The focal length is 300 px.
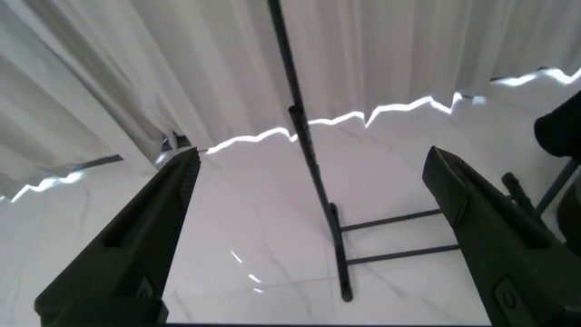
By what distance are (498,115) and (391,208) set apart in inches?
29.30

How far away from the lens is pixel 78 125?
1552 mm

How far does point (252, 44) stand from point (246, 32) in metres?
0.06

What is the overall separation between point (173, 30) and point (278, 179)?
31.34 inches

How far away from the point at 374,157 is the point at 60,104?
1555 millimetres

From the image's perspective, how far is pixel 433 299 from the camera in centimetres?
101.2

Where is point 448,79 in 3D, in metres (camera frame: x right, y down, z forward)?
(0.779, -0.413, 1.433)

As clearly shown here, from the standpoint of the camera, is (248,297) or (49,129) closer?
(248,297)

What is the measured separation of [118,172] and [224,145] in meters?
0.67

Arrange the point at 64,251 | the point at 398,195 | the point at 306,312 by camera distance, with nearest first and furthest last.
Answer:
the point at 306,312 → the point at 398,195 → the point at 64,251

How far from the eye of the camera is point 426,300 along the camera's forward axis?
3.329 ft

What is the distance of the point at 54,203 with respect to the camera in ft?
5.61

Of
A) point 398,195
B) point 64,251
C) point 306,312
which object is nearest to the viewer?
point 306,312

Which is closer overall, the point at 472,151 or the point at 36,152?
the point at 472,151

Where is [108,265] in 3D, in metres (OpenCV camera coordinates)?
(-0.079, 0.044, 0.127)

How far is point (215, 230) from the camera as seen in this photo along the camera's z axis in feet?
4.52

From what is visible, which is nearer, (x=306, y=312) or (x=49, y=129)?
(x=306, y=312)

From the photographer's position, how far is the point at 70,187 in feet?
5.79

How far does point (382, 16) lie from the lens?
123.3 centimetres

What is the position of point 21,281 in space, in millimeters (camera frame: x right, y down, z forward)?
(-1312, 574, 1433)

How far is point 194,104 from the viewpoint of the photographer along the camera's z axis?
1469 mm

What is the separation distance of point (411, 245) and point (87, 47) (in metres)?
1.56

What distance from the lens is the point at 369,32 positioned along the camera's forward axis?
4.196ft
